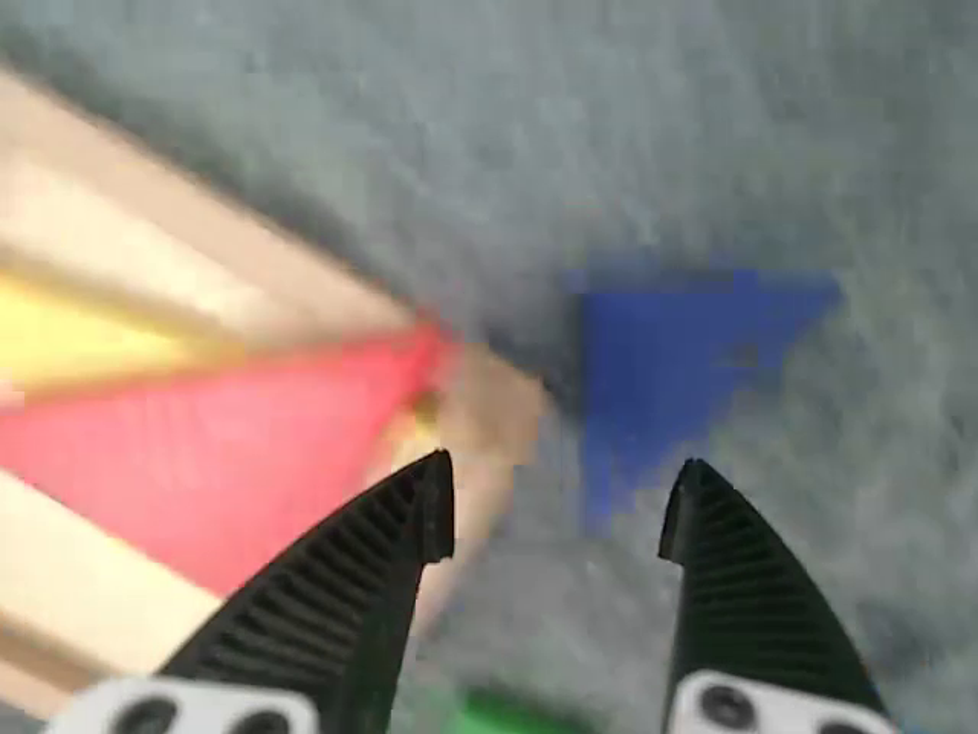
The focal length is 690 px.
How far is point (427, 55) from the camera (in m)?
0.12
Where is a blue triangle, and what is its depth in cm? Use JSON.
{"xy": [670, 347], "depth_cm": 13.8}
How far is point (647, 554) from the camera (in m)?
0.15
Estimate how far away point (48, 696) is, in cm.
15.2
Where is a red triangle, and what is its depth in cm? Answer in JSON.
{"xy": [208, 470], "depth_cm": 13.7}
